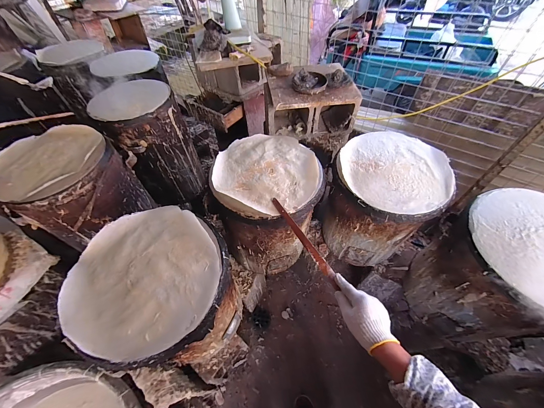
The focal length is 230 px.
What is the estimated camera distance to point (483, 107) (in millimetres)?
1128

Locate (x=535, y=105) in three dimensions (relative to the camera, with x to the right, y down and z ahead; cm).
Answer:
(114.7, -42.7, 100.8)

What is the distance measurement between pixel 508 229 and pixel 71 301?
1102 mm

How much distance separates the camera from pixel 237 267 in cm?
109.6

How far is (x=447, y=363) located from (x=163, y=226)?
129.5cm

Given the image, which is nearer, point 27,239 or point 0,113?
point 27,239

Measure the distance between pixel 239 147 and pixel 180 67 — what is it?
6.537 ft

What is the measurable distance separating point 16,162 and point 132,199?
38.5cm

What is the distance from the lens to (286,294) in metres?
1.383

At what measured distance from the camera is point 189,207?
149.3cm

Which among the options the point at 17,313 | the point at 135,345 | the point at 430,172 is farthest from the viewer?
the point at 17,313

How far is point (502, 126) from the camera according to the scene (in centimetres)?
113.9

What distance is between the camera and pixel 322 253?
3.748 feet

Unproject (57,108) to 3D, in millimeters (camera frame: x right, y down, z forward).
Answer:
(-1508, -669, 1627)

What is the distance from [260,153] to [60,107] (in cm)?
174.8

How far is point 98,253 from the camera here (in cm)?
60.3

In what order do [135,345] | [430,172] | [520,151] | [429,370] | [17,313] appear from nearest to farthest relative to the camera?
[429,370] < [135,345] < [430,172] < [17,313] < [520,151]

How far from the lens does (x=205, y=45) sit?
107.0 cm

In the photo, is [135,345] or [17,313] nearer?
[135,345]

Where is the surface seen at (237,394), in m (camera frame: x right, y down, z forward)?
(-0.163, 0.909, 1.107)

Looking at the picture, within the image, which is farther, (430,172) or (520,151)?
(520,151)

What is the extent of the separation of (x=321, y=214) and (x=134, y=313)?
0.968m

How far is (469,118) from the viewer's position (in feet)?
3.936
